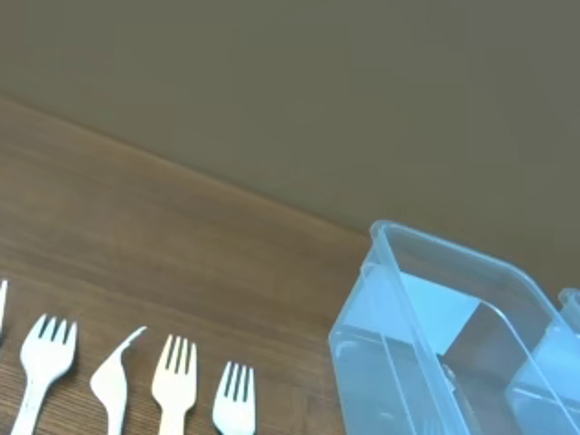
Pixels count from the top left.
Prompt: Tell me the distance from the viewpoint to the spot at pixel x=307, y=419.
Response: 369 mm

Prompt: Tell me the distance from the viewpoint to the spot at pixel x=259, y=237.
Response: 552 mm

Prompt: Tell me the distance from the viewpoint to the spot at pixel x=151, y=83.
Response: 587 mm

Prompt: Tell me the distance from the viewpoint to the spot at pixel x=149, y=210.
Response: 511 mm

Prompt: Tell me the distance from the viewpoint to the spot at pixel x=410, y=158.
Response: 621 mm

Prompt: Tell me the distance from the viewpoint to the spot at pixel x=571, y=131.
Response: 608 mm

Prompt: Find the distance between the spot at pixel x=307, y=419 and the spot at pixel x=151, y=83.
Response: 369 mm

